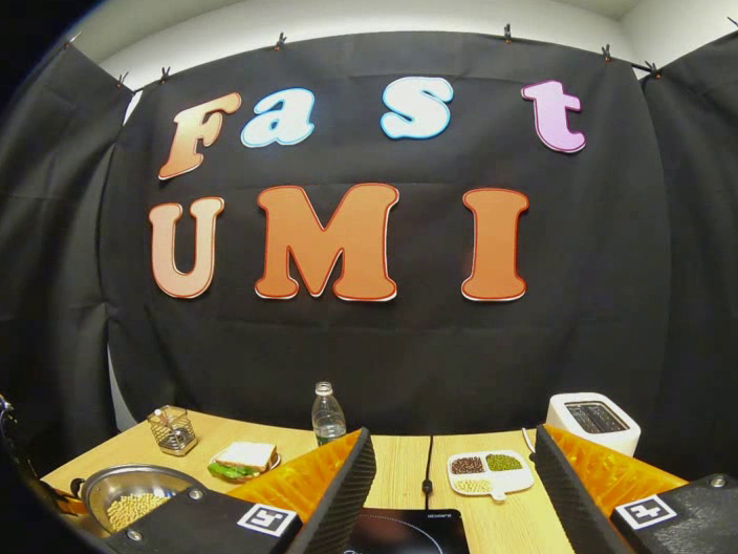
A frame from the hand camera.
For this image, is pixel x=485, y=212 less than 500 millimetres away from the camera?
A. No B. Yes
A
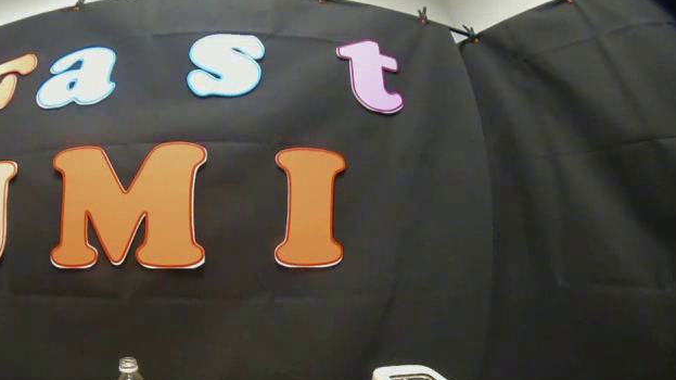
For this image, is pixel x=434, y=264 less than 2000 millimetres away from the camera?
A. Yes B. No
A
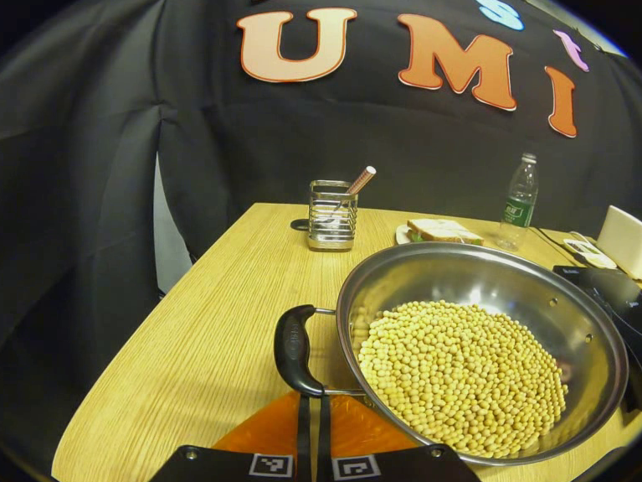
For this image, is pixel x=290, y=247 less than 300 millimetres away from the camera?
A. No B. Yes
A
